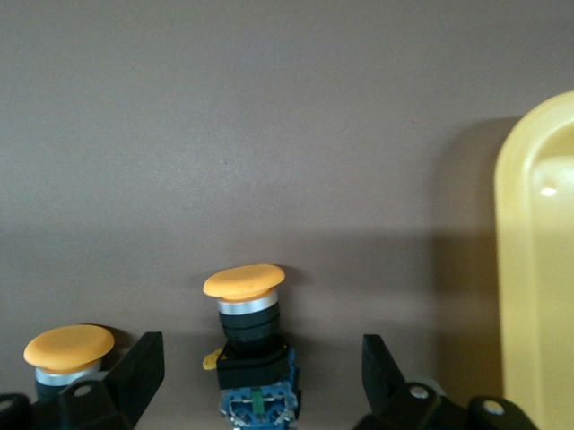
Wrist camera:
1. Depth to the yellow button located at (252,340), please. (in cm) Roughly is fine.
The depth is 16 centimeters.
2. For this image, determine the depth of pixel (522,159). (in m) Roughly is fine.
Its depth is about 0.15 meters.
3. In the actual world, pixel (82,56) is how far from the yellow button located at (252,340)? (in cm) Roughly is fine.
Looks like 19 centimeters.
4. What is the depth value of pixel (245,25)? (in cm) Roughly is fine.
That's 19 centimeters.
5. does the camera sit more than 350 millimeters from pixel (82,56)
nope
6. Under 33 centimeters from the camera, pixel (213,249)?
yep
